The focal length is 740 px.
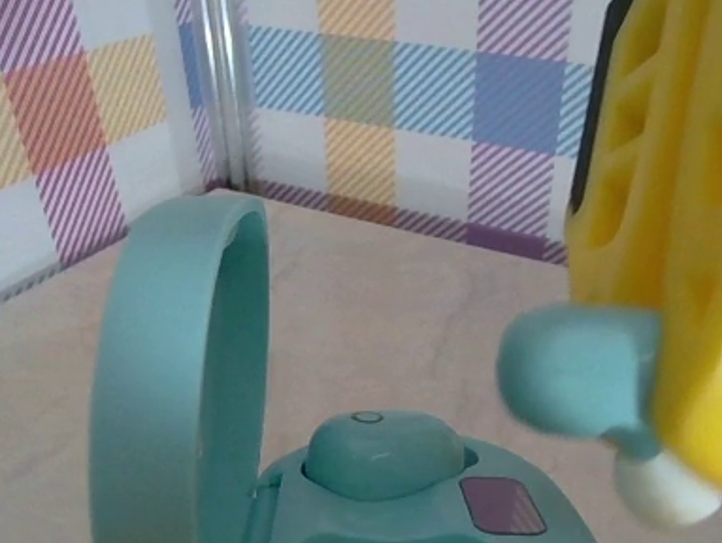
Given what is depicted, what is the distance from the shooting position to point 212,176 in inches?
35.55

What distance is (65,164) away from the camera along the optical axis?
717 mm

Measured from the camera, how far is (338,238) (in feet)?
2.43

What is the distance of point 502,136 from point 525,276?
160 mm

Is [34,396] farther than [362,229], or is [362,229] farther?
[362,229]

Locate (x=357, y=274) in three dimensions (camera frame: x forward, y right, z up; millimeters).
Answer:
(676, -2, -4)

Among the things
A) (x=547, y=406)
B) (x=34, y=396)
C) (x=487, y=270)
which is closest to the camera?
(x=547, y=406)

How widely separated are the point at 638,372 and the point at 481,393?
45.7cm

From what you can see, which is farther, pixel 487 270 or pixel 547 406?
pixel 487 270

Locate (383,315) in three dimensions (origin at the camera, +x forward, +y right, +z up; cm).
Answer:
(61.1, 1.9, -3.7)

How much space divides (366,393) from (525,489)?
437 millimetres

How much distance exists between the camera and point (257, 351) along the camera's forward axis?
104 mm

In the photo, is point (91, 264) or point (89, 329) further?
point (91, 264)

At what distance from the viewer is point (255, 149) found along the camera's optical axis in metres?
0.91

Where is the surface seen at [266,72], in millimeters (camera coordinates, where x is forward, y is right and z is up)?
(856, -102, 218)

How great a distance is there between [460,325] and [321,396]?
0.14m

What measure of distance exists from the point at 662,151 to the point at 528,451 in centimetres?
40.7

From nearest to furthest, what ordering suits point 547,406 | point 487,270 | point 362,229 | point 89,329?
point 547,406, point 89,329, point 487,270, point 362,229

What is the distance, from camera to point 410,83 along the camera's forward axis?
773mm

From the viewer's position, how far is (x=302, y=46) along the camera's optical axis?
819 millimetres

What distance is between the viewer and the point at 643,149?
3.30 inches

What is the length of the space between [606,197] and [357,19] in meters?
0.72

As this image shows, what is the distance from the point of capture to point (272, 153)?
902 millimetres
